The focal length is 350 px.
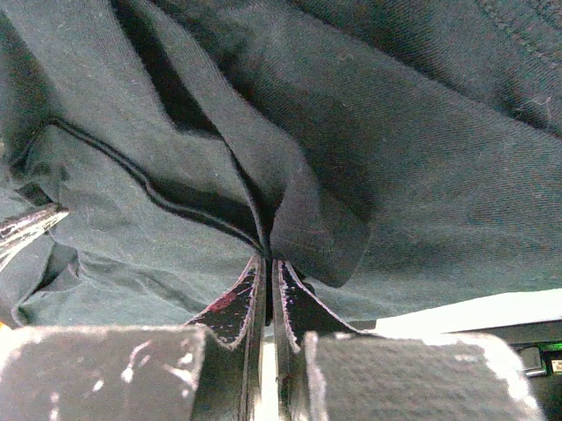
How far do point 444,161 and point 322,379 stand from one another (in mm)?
82

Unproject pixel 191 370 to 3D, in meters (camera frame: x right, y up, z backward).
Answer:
(-0.008, -0.015, -0.031)

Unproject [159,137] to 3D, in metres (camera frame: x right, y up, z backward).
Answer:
(-0.046, 0.028, -0.130)

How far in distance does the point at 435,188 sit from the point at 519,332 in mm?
88

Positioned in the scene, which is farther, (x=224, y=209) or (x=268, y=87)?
(x=224, y=209)

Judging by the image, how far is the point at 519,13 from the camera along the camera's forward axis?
7.5 centimetres

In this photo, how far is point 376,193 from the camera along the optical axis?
0.365ft

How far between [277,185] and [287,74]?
0.037 meters

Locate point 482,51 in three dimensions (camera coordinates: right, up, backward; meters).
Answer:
(0.048, 0.038, -0.081)

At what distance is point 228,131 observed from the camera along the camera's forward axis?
110 millimetres

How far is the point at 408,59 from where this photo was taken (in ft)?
0.283

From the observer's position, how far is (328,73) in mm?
91

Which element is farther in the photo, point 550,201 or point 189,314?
point 189,314

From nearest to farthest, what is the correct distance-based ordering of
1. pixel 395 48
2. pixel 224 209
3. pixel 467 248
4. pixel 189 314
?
1. pixel 395 48
2. pixel 467 248
3. pixel 224 209
4. pixel 189 314

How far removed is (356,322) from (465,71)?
0.136 meters

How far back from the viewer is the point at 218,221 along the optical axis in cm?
14.0

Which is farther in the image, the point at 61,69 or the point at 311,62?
the point at 61,69

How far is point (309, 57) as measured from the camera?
0.292 ft

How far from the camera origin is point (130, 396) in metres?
0.030

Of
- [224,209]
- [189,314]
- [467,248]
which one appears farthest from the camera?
[189,314]

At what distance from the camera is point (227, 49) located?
0.098m

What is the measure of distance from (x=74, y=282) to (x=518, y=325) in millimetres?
288

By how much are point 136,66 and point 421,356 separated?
103mm
